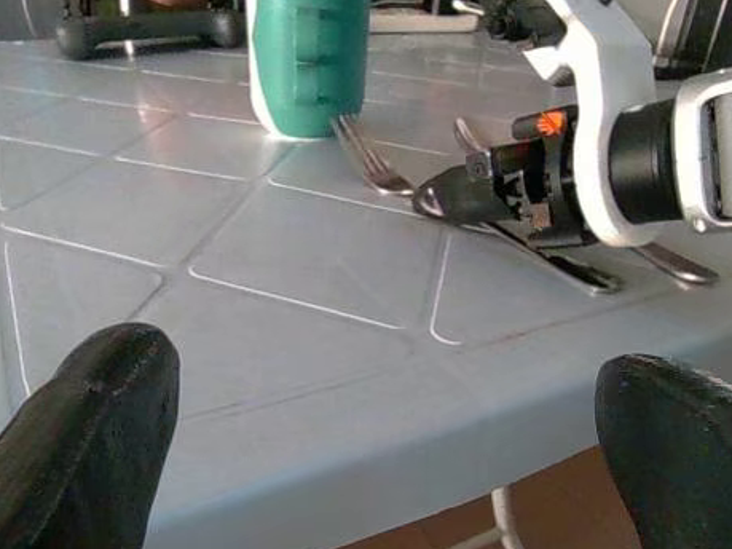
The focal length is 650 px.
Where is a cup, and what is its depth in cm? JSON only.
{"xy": [308, 24], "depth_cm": 37.3}
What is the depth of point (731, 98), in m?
0.20
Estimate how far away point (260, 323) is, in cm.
23.4
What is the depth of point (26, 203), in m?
0.32
